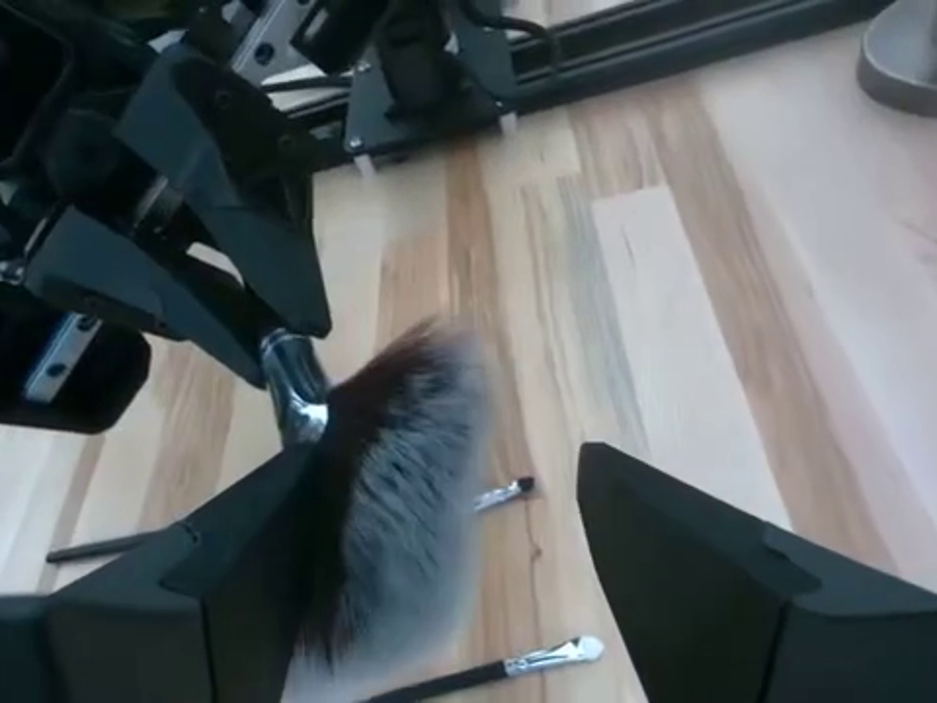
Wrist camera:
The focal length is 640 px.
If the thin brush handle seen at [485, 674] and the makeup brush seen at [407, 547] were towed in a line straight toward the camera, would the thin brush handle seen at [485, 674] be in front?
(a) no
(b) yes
a
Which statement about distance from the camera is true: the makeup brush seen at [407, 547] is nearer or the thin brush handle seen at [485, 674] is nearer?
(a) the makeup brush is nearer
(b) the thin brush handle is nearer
a
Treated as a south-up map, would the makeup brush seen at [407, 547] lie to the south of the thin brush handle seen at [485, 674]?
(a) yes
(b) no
a
